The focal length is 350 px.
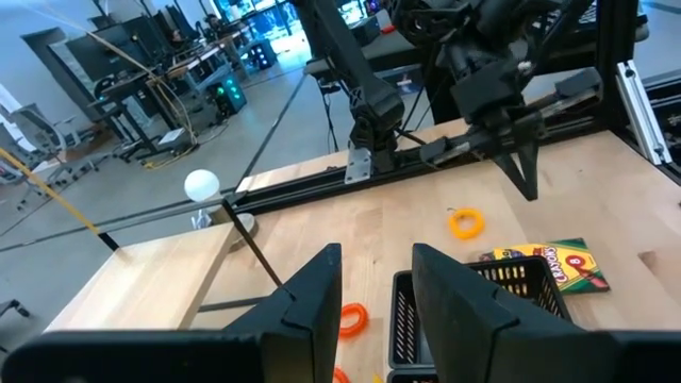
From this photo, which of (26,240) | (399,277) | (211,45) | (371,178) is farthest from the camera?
(211,45)

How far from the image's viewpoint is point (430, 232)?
1.643ft

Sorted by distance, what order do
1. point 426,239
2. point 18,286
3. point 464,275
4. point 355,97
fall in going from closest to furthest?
point 464,275 < point 426,239 < point 355,97 < point 18,286

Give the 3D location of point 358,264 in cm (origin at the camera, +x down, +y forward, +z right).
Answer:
(10.1, 50.1, 2.1)

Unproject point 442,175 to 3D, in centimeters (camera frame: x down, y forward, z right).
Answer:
(-3.5, 60.5, 17.3)

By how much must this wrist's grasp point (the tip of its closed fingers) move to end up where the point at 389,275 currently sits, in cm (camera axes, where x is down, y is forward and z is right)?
(8.9, 35.5, 5.3)

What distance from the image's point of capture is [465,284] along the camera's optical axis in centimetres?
7.6

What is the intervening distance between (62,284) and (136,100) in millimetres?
2428

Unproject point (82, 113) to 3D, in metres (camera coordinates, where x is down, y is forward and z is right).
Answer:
(-1.080, 4.509, -3.454)

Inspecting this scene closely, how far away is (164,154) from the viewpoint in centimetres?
421.4

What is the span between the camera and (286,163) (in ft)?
9.318

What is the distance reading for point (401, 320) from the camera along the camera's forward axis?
1.154 ft

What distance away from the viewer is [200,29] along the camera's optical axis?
4.494 m

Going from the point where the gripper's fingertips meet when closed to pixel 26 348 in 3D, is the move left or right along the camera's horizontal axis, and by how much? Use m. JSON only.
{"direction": "left", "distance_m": 0.043}

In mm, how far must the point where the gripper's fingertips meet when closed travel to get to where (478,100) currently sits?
267

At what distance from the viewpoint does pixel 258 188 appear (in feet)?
2.532

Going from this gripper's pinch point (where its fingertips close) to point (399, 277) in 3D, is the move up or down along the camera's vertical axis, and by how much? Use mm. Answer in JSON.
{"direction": "down", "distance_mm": 73}

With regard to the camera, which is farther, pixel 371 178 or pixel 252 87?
pixel 252 87

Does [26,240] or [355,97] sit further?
[26,240]

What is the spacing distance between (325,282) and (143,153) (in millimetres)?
5158

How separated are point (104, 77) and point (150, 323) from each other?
438.4cm

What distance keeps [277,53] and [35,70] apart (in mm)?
3050

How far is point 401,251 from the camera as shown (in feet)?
1.612

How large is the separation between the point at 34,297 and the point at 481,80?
335.8 cm

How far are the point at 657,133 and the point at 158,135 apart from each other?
4807 millimetres

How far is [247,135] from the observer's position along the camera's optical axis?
3728 mm
